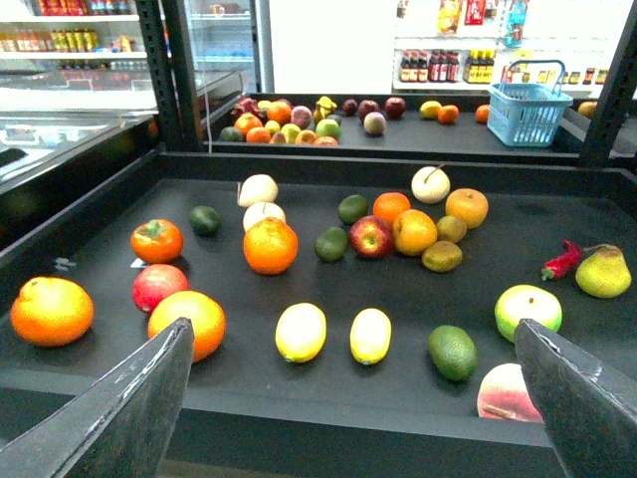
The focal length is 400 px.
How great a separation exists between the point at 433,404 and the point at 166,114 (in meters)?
1.172

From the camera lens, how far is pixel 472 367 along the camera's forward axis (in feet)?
1.596

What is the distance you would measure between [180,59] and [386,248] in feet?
3.002

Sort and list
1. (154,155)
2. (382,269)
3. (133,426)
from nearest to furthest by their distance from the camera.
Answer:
(133,426) < (382,269) < (154,155)

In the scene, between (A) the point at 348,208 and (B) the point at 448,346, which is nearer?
(B) the point at 448,346

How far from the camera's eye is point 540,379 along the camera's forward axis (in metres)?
0.090

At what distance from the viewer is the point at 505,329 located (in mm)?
558

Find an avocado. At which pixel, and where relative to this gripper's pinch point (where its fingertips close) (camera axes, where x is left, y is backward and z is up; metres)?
(452,352), offset (-0.160, -0.396, -0.113)

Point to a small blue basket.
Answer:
(524, 112)

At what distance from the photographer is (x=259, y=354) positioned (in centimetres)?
55.1

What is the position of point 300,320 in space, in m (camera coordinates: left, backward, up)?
(0.026, -0.538, -0.103)

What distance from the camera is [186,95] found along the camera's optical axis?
4.097ft

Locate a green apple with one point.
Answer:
(528, 309)

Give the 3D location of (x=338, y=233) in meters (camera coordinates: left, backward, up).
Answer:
(-0.038, -0.766, 0.020)

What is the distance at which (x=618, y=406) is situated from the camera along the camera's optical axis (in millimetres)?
69

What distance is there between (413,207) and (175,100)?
83.3 centimetres

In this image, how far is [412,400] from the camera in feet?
1.589

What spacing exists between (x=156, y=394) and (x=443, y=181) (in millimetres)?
950

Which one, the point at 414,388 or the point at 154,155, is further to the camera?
the point at 154,155

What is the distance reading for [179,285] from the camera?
0.609 metres

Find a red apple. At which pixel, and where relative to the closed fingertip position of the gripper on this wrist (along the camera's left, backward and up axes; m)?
(159, 288), offset (0.246, -0.491, -0.044)
